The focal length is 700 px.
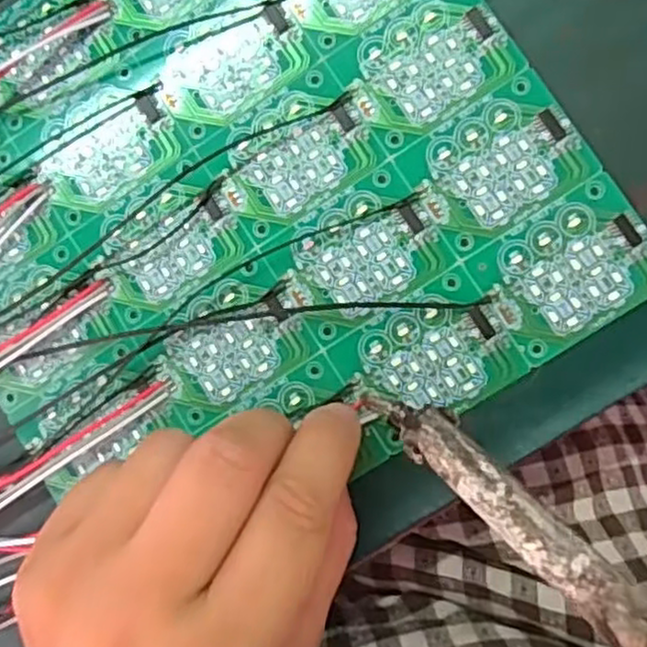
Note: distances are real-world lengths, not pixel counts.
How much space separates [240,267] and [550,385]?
100 mm

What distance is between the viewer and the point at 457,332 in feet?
0.711

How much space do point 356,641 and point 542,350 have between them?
0.157 meters

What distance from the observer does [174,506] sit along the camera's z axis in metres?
0.171

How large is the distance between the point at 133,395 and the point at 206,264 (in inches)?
1.87

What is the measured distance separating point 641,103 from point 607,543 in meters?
0.181

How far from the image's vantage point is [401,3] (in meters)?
0.209

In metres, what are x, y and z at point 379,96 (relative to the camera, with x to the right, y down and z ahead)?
(0.017, -0.070, 0.211)

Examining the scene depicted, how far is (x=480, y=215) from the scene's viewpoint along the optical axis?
0.212 m

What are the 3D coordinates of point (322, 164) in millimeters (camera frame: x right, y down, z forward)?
(0, -50, 216)

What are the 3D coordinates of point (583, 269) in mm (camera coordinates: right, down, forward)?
(77, -17, 211)

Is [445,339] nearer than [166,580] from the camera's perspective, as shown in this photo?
No

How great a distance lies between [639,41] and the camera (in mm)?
205

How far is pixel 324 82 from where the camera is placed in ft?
0.699

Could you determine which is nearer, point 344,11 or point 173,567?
point 173,567

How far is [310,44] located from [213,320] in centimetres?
9.3

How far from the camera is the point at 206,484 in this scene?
171 millimetres

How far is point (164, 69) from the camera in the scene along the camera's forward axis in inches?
8.58

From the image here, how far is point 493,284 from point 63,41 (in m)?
0.159

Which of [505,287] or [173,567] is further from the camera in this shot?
[505,287]

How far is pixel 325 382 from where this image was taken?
222 mm
